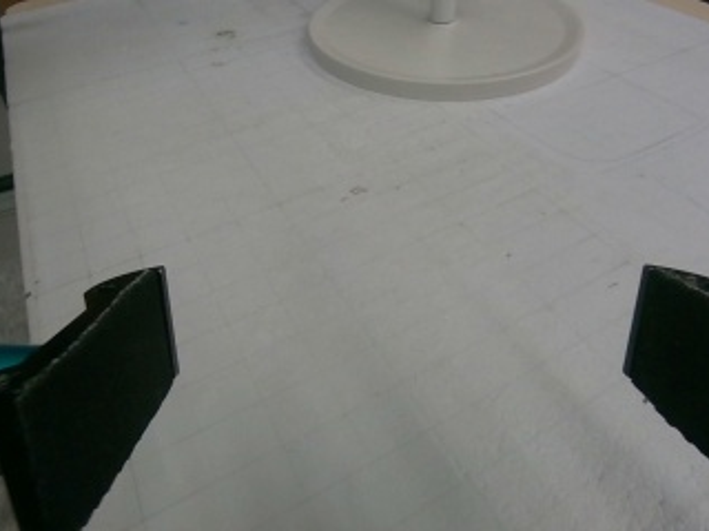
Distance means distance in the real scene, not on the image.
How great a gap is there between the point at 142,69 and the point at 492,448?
35.5 cm

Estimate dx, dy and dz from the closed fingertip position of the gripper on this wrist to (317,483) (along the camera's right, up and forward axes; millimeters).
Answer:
(-19, -64, 41)

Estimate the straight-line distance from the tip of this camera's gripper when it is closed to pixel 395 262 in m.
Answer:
0.107

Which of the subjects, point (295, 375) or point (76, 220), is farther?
point (76, 220)

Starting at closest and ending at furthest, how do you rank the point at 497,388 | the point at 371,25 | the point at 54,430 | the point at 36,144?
the point at 54,430, the point at 497,388, the point at 36,144, the point at 371,25

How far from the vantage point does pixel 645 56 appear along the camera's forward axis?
1.131 ft

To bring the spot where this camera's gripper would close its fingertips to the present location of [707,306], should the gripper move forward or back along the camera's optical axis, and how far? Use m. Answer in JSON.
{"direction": "back", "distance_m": 0.038}

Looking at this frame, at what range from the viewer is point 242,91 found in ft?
1.088

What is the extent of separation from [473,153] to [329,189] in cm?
8.5

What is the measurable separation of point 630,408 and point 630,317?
0.041m

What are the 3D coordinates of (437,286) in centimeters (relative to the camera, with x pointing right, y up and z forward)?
(3.6, -0.9, 20.8)

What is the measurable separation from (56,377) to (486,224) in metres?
0.202

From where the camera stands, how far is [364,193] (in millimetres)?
252

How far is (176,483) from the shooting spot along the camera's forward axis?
0.155 metres

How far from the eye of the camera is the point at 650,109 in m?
0.297

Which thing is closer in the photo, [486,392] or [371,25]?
[486,392]

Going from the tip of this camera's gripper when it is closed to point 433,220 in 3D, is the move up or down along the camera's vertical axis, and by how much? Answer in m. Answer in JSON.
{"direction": "up", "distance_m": 0.029}

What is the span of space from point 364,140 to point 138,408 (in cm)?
23.1

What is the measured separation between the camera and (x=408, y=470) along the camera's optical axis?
15.6cm

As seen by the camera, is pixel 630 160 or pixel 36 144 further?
pixel 36 144

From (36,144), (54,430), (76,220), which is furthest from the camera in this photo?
(36,144)

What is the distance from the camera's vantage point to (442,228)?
0.761 feet

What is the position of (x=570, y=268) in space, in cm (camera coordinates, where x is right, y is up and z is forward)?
(9.4, -0.1, 21.2)

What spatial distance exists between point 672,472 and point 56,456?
0.171 meters

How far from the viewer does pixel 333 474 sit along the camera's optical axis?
0.511 feet

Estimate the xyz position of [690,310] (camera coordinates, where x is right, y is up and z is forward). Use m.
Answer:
(0.054, -0.007, 0.078)

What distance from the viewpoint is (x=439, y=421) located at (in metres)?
0.167
